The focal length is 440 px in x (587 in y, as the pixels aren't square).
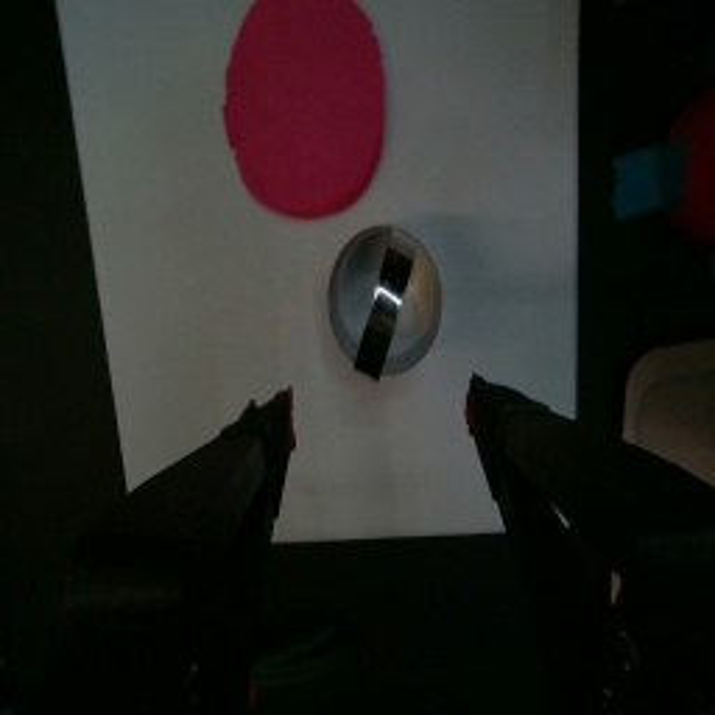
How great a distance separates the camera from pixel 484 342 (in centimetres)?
23.4

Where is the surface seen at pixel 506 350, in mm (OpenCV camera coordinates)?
(80, -3, 234)

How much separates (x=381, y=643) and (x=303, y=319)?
15.5 cm

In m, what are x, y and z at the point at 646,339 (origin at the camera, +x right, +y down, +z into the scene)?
(0.152, -0.007, 0.228)

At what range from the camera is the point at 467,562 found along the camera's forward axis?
0.25m

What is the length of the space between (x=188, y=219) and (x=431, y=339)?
140mm

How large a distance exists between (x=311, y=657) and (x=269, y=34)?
0.26 metres

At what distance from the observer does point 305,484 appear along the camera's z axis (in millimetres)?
255

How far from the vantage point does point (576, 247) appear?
8.79 inches

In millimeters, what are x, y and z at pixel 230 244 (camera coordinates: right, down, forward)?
(-69, -46, 238)

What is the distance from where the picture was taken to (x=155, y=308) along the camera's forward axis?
0.25 metres

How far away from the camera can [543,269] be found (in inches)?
8.89

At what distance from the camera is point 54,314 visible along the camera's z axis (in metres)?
0.25

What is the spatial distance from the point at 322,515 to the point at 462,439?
87 millimetres

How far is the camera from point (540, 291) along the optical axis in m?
0.23

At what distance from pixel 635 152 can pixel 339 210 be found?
149mm

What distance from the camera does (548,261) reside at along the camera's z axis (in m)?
0.23

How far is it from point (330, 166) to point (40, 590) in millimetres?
275
